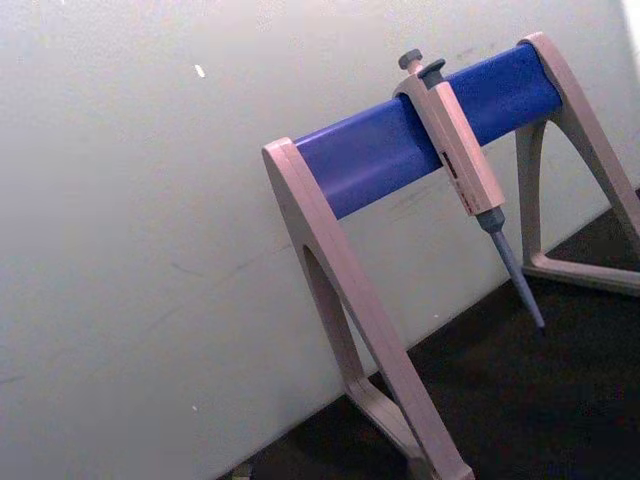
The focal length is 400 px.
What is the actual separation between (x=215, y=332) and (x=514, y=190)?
1.230ft

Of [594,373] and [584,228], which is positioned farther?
[584,228]

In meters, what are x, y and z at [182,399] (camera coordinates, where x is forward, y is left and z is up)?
(0.389, 0.138, -0.164)

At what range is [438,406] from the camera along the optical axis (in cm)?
27.4

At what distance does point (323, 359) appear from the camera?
43.0cm

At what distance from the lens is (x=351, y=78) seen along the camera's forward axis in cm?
38.4

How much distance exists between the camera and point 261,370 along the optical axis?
0.409 metres

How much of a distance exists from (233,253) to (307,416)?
0.203 meters

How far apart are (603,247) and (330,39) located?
0.322m

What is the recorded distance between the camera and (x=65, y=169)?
1.047 ft

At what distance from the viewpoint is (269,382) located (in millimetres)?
414

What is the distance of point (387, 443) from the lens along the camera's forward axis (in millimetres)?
278

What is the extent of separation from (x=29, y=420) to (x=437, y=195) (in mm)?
451

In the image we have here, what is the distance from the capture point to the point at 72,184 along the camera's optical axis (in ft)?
1.060

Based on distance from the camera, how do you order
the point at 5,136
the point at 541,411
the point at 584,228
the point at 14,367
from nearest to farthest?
the point at 541,411, the point at 5,136, the point at 14,367, the point at 584,228

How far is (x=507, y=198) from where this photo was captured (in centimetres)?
46.6

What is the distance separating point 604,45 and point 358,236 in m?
0.394

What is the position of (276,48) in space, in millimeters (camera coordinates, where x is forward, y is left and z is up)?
(355, 41, 168)

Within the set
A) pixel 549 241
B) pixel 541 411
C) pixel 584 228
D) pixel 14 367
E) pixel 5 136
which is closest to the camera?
pixel 541 411

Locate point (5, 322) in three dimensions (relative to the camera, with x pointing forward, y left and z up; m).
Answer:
(0.326, 0.264, -0.074)

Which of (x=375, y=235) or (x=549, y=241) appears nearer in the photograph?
(x=375, y=235)

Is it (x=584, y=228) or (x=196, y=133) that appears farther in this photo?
(x=584, y=228)

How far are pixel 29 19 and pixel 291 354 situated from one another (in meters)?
0.364
